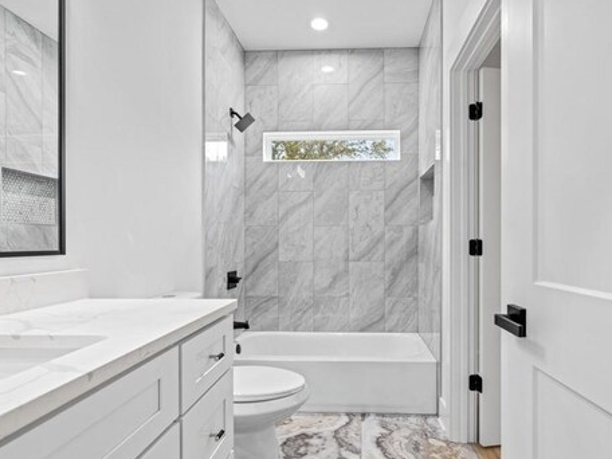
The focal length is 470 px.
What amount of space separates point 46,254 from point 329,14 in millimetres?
2497

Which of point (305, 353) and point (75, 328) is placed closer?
point (75, 328)

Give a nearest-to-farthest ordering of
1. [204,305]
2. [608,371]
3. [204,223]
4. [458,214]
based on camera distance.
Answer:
[608,371], [204,305], [458,214], [204,223]

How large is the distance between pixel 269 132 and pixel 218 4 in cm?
101

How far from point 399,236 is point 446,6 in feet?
5.57

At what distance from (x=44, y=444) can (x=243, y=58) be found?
3.64 m

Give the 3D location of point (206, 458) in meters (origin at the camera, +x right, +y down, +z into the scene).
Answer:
(-0.27, 0.64, 1.31)

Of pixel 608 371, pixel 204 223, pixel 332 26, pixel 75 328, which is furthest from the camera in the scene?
pixel 332 26

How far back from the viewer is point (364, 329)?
370 centimetres

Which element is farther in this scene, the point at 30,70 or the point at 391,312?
the point at 391,312

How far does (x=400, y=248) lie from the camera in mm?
3691

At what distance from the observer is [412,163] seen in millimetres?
3678

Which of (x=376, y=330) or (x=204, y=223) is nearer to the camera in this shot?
(x=204, y=223)

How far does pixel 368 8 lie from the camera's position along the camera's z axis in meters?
3.14

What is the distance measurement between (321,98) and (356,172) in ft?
2.17

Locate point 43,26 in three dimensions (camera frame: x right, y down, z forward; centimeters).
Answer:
(-80, -62, 155)

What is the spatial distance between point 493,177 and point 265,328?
2203 mm

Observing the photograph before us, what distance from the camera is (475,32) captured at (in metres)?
1.96

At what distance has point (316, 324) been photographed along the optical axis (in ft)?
12.3

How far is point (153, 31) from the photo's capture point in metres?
2.26

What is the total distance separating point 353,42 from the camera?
3.65m

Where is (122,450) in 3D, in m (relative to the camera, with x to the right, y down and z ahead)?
(-0.32, 0.40, 0.85)

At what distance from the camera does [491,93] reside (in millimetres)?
2378
